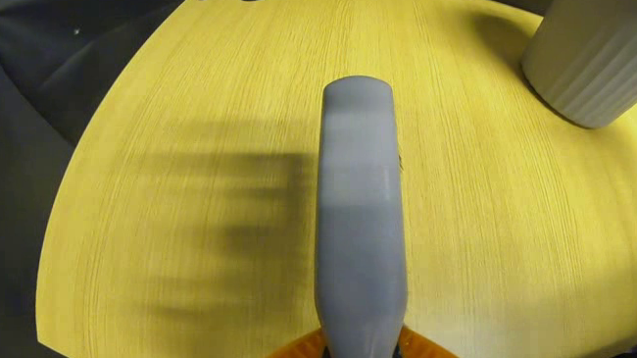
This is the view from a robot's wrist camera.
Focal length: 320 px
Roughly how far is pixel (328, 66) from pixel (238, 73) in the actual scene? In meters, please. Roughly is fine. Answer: I get 0.10 m.
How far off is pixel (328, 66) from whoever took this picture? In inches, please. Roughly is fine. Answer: That's 13 in.
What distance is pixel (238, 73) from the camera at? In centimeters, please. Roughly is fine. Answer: I'd estimate 33 cm.
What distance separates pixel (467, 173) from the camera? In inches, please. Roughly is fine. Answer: Depth: 11 in.
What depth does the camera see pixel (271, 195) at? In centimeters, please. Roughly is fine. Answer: Maybe 26 cm.
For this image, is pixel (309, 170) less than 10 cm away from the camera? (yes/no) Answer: No.
